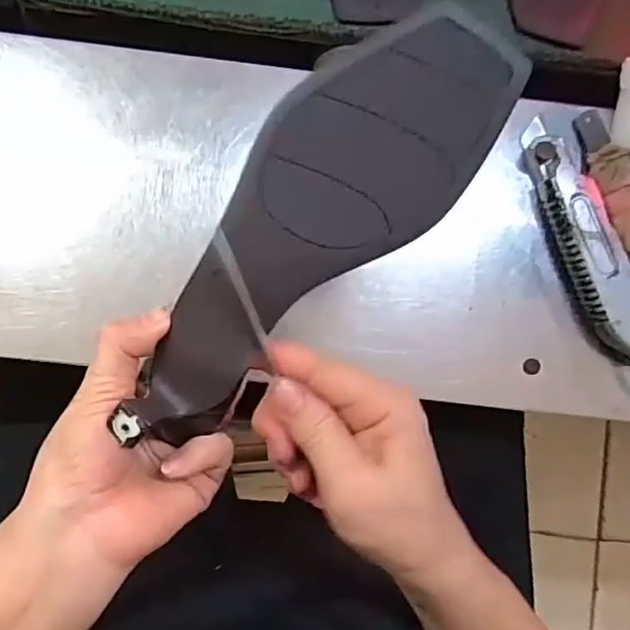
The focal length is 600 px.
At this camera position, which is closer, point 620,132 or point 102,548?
point 102,548

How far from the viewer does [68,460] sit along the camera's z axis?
9.63 inches

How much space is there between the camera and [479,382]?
39.0 cm

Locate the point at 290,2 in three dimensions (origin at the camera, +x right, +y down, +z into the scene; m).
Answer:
(-0.018, -0.207, 0.413)

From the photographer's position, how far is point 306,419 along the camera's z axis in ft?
0.896

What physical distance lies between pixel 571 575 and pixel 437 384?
1004mm

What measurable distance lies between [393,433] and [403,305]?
5.12 inches

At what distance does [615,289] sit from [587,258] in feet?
0.081

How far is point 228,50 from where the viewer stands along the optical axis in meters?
0.407

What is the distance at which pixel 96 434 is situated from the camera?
249mm

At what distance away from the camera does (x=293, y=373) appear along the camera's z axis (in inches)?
10.87

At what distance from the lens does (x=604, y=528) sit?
1261mm

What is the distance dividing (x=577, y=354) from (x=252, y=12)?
1.019ft

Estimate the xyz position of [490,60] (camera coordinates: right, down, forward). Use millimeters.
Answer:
(70, -103, 261)

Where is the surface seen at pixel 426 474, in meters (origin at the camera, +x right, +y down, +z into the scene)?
(0.049, 0.072, 0.273)

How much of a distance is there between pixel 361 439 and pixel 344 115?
0.463 ft

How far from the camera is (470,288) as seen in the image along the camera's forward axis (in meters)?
0.395

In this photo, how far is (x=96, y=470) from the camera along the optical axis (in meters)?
0.246

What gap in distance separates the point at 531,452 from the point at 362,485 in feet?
3.751

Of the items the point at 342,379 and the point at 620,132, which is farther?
the point at 620,132

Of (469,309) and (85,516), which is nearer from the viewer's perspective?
(85,516)
